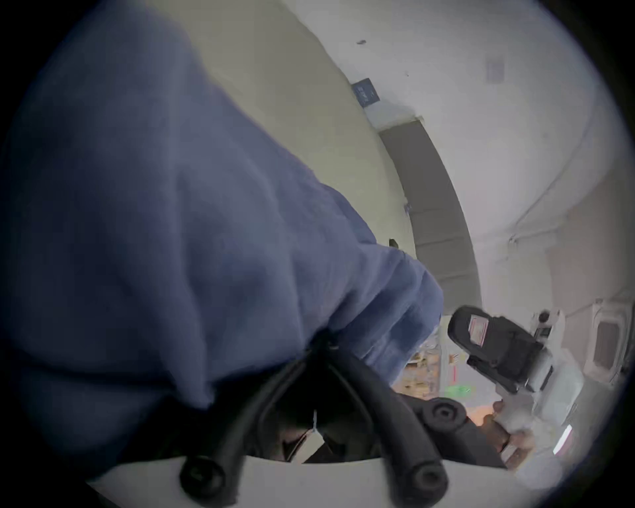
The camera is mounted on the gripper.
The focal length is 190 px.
Tell me the distance between the camera and point (x=407, y=117).
Answer:
around 35.6 in
Tell me the distance between the camera and point (x=434, y=198).
Answer:
around 30.0 in
Tell me the distance between the camera and point (x=399, y=122).
Answer:
around 37.3 in
Tell me the distance between the camera and point (x=451, y=298).
Answer:
around 25.4 in
Tell me the distance between the camera and point (x=356, y=121).
Answer:
around 17.1 in
Tell me the distance between the camera and point (x=411, y=105).
Answer:
around 32.0 in
the depth at point (x=404, y=162)?
Answer:
around 34.4 in
